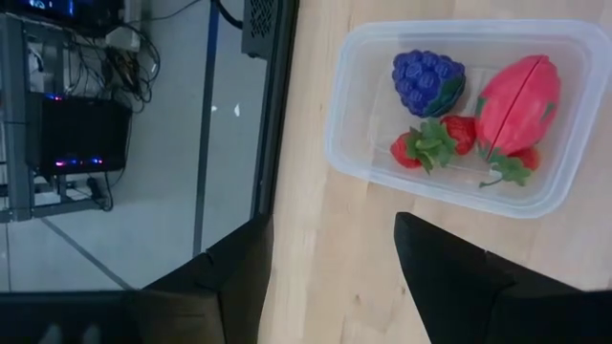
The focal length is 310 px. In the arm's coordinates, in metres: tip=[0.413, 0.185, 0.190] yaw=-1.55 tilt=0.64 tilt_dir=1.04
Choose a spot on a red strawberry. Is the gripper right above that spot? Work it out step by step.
Red strawberry: pixel (428, 145)
Spot straight below the gripper: (425, 196)
Error right in the image: about 0.000 m
Error up in the image: about 0.038 m
Image right, in the arm's axes = (cos(yaw), sin(yaw)) = (cos(-1.55), sin(-1.55)) = (0.021, -1.000)
Image up, in the arm's axes = (-sin(yaw), cos(yaw)) = (1.000, 0.021)
Move = error right * image right + error up * image up = 0.000 * (0.021, -1.000) + 0.038 * (1.000, 0.021) = (0.038, 0.001) m
Target = tip + move = (0.413, 0.185) + (0.038, 0.001) = (0.451, 0.186) m
Distance to move = sqrt(0.038^2 + 0.001^2) = 0.038 m
Lined up (within 0.02 m)? 0.038 >= 0.02, so no
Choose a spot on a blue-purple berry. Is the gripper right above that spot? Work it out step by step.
Blue-purple berry: pixel (427, 82)
Spot straight below the gripper: (425, 196)
Error right in the image: about 0.002 m
Error up in the image: about 0.083 m
Image right, in the arm's axes = (cos(yaw), sin(yaw)) = (cos(-1.55), sin(-1.55)) = (0.021, -1.000)
Image up, in the arm's axes = (-sin(yaw), cos(yaw)) = (1.000, 0.021)
Move = error right * image right + error up * image up = 0.002 * (0.021, -1.000) + 0.083 * (1.000, 0.021) = (0.083, 0.000) m
Target = tip + move = (0.413, 0.185) + (0.083, 0.000) = (0.496, 0.185) m
Distance to move = sqrt(0.083^2 + 0.000^2) = 0.083 m
Lined up (within 0.02 m)? 0.083 >= 0.02, so no
